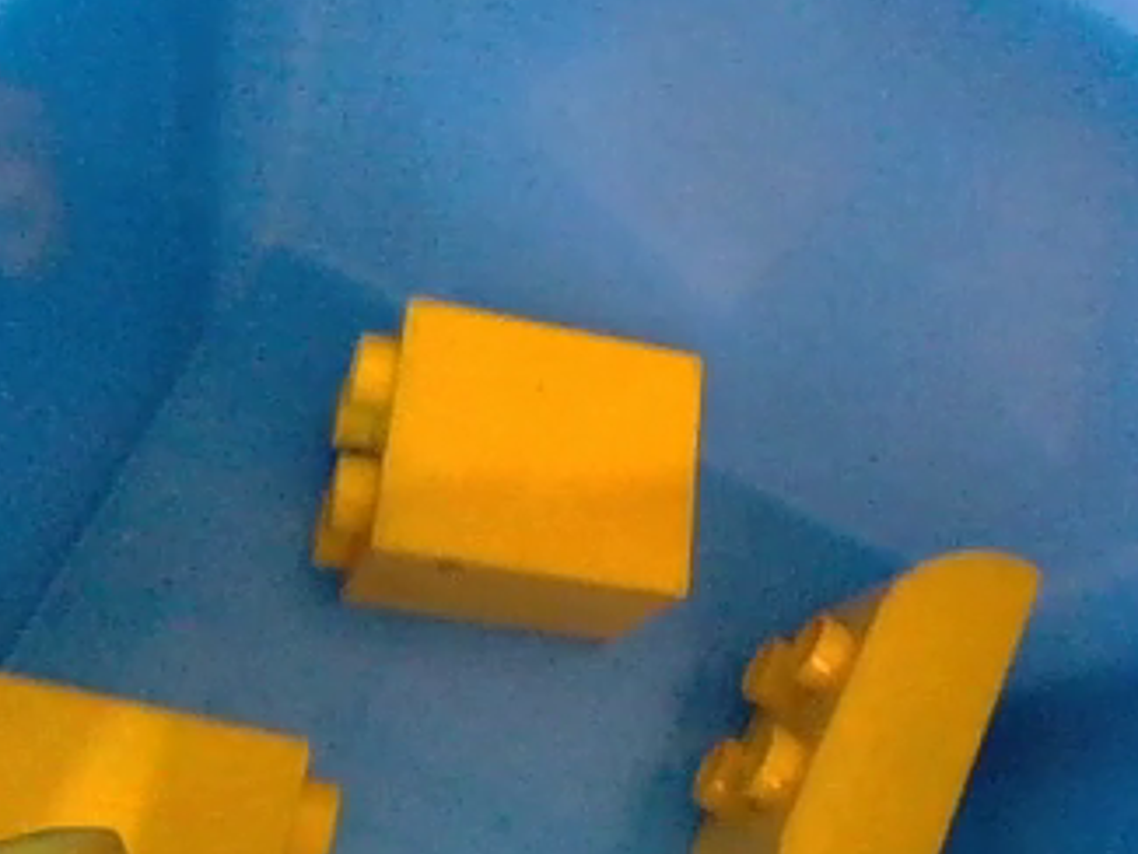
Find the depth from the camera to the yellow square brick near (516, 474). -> about 6.5 inches
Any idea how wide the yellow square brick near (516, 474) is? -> about 1.8 inches
